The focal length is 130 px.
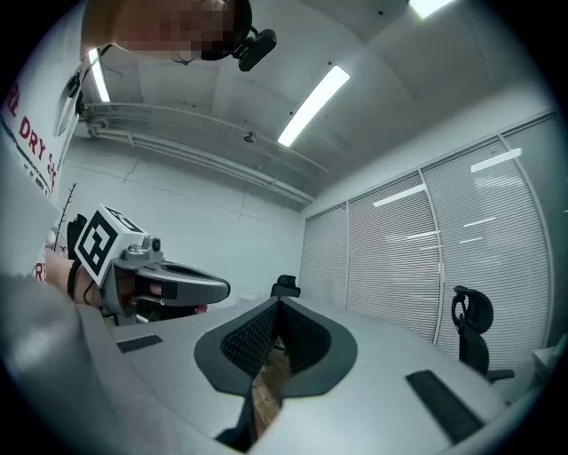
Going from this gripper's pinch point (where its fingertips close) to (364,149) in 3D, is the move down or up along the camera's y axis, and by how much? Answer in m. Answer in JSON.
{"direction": "up", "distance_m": 1.248}

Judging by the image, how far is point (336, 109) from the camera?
157.7cm

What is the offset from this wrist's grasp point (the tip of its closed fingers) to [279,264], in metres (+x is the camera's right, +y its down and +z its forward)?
(-0.082, 0.622, 2.314)

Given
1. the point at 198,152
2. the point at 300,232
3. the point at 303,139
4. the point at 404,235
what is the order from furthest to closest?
the point at 300,232, the point at 303,139, the point at 198,152, the point at 404,235

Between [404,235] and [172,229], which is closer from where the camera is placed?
[404,235]

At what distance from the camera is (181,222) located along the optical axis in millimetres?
1912

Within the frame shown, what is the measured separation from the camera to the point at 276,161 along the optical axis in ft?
8.679

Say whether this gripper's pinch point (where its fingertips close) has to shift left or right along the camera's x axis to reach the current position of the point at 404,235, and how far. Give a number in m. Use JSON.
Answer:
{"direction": "right", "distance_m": 1.176}

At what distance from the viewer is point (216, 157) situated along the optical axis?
6.261ft

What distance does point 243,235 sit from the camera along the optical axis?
229.5 cm

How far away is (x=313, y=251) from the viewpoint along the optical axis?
7.369ft

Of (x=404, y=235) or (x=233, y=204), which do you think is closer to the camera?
(x=404, y=235)

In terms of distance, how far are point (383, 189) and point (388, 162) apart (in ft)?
1.255

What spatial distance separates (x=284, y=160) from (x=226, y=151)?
3.729 feet

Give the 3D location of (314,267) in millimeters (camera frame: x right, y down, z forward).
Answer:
(503, 643, 2119)

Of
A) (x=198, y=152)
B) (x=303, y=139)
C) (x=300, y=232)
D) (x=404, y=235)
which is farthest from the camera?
(x=300, y=232)

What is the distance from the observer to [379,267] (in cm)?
119.9

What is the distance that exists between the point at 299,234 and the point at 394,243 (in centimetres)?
180.3

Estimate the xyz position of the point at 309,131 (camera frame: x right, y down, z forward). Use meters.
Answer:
(0.437, -1.653, 2.002)

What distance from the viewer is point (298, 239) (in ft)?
8.865

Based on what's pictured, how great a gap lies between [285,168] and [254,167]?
2.216 feet

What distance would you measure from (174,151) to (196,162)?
0.423 meters

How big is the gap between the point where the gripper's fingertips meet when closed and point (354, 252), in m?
1.690

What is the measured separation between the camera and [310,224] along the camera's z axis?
2544 mm

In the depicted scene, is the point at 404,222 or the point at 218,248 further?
the point at 218,248

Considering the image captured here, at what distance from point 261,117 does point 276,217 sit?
1.813 meters

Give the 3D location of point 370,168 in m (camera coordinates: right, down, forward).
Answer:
(1.183, -0.812, 1.557)
